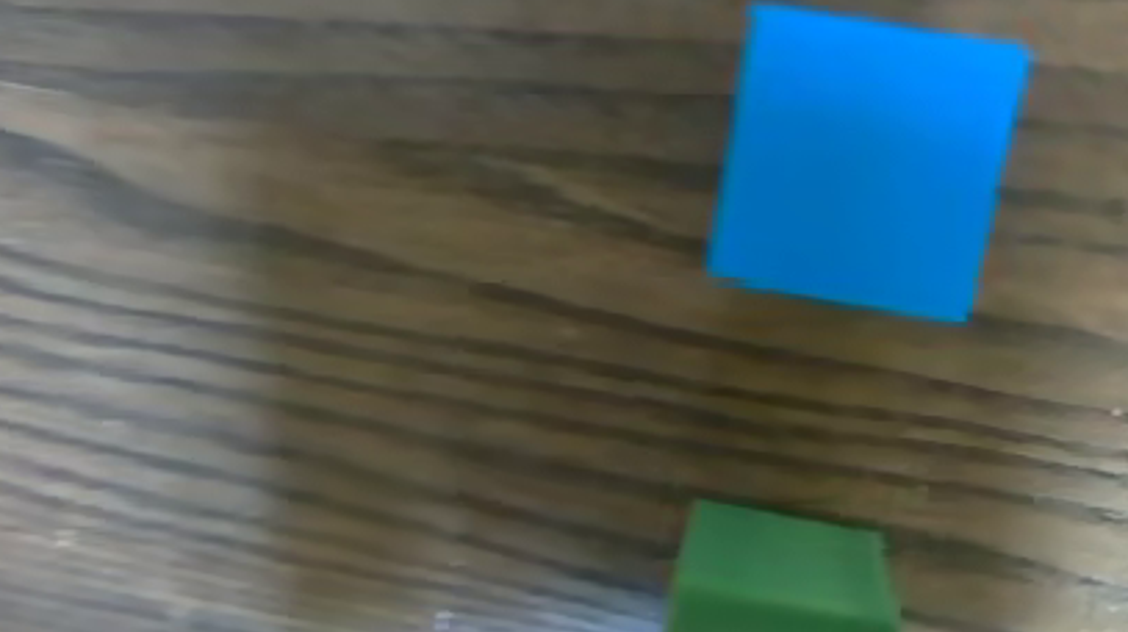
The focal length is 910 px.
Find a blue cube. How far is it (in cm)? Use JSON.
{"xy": [879, 103], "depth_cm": 8.5}
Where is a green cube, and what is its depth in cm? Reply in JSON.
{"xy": [780, 602], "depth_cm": 9.9}
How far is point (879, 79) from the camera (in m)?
0.084
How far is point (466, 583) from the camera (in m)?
0.131
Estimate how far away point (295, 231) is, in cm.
12.1
